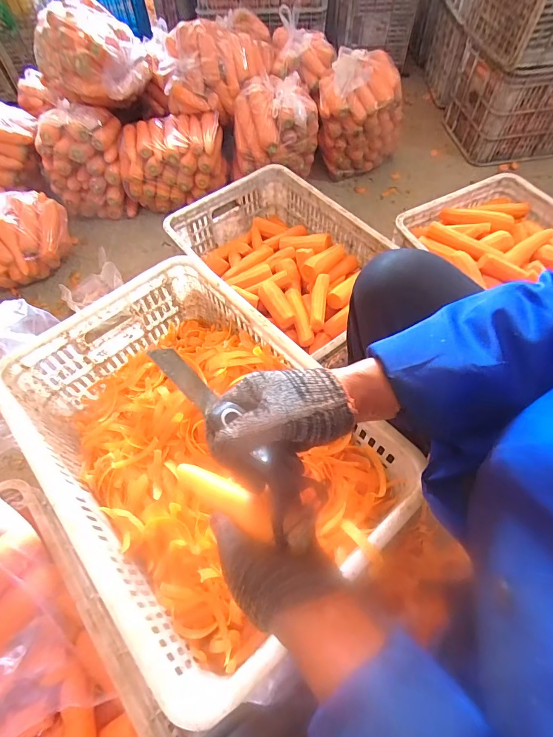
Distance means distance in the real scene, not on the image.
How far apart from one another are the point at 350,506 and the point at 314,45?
1.478 m

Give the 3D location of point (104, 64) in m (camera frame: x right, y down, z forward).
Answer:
(-0.522, -0.918, 1.103)

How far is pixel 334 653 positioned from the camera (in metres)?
0.257

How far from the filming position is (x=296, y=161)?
3.957ft

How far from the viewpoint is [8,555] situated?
1.390 feet

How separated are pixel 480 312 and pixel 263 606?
0.304 m

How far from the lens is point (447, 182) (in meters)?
1.348

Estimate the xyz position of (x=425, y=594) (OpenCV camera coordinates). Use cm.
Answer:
(25.8, 39.1, 63.3)

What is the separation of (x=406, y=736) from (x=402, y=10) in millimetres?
2345

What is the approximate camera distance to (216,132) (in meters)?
1.169

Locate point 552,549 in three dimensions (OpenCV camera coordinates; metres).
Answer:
(0.161, 0.106, 0.217)

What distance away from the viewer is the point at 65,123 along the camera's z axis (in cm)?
111.8

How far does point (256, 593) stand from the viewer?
273mm

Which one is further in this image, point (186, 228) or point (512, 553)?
point (186, 228)

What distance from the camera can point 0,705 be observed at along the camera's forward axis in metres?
0.400

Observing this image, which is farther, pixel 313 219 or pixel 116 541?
pixel 313 219

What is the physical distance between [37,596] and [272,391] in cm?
41.7

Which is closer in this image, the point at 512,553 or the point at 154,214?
the point at 512,553

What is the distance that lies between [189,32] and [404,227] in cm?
101.8

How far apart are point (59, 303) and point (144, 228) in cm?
39.5

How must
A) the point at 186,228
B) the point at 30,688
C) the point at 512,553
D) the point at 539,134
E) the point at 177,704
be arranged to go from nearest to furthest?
the point at 512,553 < the point at 177,704 < the point at 30,688 < the point at 186,228 < the point at 539,134

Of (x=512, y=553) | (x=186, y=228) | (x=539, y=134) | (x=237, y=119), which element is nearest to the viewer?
(x=512, y=553)

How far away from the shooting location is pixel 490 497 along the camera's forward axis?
285 millimetres
